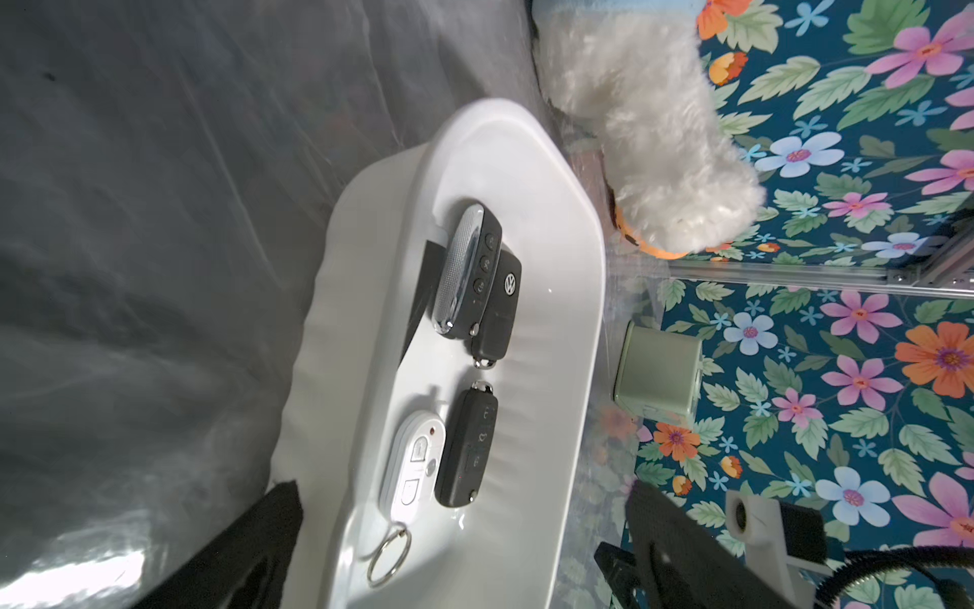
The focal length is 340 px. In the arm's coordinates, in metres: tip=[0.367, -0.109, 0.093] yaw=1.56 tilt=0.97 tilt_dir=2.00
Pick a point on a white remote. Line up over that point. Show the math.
White remote: at (421, 436)
Going straight down, the gripper lands at: (322, 422)
Offset right in the image ≈ 0.044 m
Offset up in the image ≈ -0.020 m
Image right, in the arm's axes = (cos(yaw), sin(yaw)) = (cos(1.56), sin(1.56)) = (0.011, 1.000)
Image up, in the arm's axes = (-sin(yaw), cos(yaw)) = (-1.000, 0.011)
Move = offset right × image right + offset up × image up = 0.044 × (0.011, 1.000) + (-0.020) × (-1.000, 0.011) = (0.020, 0.044) m
Goal = tip + move = (0.367, -0.109) + (0.020, 0.044) = (0.387, -0.065) m
Distance to move = √(0.020² + 0.044²) = 0.048 m
Lined up already (within 0.02 m)? 0.048 ≥ 0.02, so no
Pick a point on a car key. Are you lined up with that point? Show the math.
Car key: at (472, 421)
Going straight down, the gripper lands at: (322, 422)
Offset right in the image ≈ 0.075 m
Offset up in the image ≈ -0.021 m
Image right, in the arm's axes = (cos(yaw), sin(yaw)) = (cos(1.56), sin(1.56)) = (0.011, 1.000)
Image up, in the arm's axes = (-sin(yaw), cos(yaw)) = (-1.000, 0.011)
Move = offset right × image right + offset up × image up = 0.075 × (0.011, 1.000) + (-0.021) × (-1.000, 0.011) = (0.022, 0.075) m
Goal = tip + move = (0.367, -0.109) + (0.022, 0.075) = (0.389, -0.034) m
Distance to move = √(0.022² + 0.075²) = 0.078 m
Lined up (within 0.02 m)? 0.078 ≥ 0.02, so no
